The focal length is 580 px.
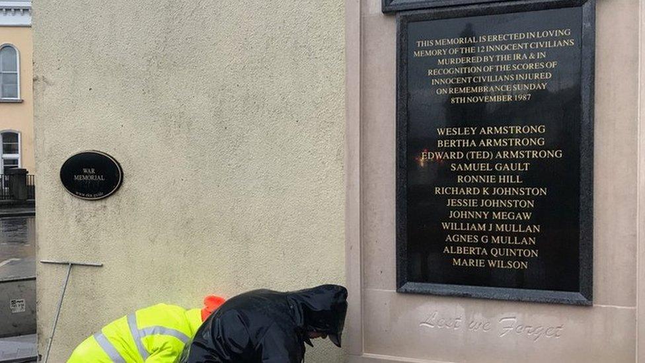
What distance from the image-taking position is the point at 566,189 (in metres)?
3.34

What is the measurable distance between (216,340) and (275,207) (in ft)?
4.57

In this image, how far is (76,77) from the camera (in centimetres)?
449

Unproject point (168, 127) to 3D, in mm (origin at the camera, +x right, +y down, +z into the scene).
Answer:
(-1132, -393, 4266)

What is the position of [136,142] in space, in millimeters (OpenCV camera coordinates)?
(-1393, -292, 4355)

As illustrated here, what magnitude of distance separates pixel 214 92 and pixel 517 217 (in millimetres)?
2212

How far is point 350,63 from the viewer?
376 centimetres

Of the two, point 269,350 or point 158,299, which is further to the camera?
point 158,299

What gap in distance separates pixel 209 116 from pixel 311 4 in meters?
1.06

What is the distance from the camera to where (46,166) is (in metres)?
4.60

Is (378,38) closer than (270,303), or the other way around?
(270,303)

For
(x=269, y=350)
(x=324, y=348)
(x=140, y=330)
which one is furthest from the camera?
(x=324, y=348)

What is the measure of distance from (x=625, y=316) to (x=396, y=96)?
6.05ft

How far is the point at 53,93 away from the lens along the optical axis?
4.55 m

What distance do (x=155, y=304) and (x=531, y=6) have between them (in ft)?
10.8

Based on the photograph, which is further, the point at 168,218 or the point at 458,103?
the point at 168,218

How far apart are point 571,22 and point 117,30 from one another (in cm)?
316

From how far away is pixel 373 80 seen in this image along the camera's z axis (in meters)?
3.76

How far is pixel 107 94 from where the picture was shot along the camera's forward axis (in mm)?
4426

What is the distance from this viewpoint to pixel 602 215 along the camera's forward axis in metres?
3.32

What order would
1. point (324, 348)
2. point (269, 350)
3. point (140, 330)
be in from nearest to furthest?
point (269, 350)
point (140, 330)
point (324, 348)

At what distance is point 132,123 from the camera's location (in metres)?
4.36

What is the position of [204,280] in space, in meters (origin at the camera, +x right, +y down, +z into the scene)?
(-0.85, 0.71, 4.20)
